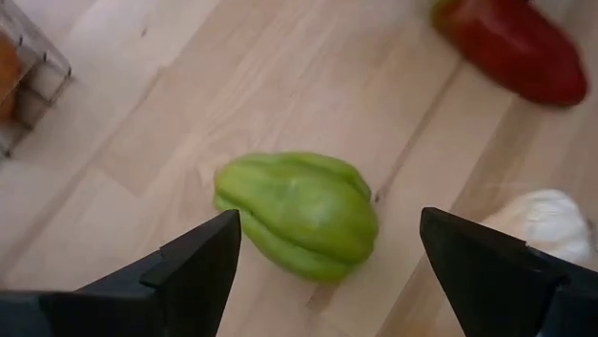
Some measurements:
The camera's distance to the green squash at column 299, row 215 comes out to 16.4 cm.
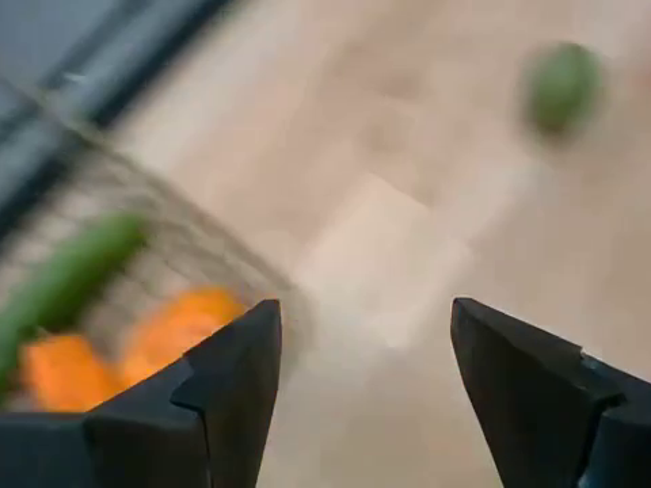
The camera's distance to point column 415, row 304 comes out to 30.0 cm.
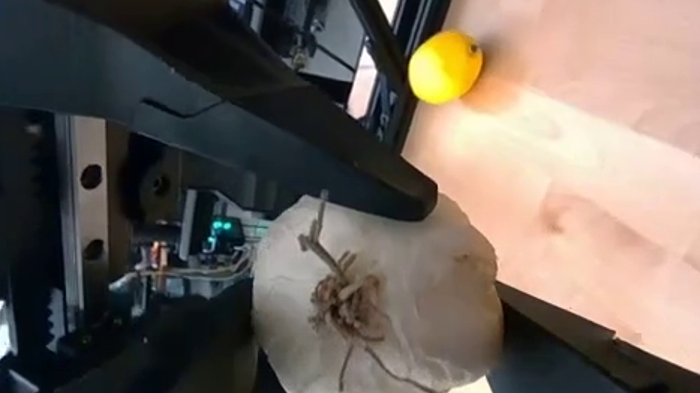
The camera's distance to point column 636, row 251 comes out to 26.5 cm.
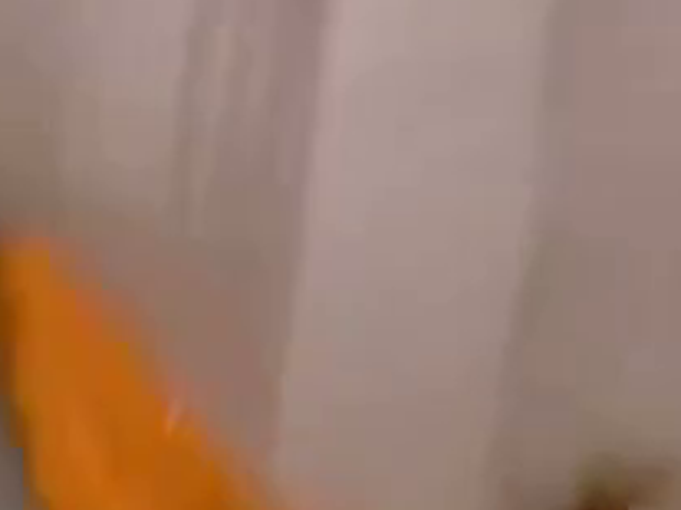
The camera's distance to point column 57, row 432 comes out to 17.1 cm.
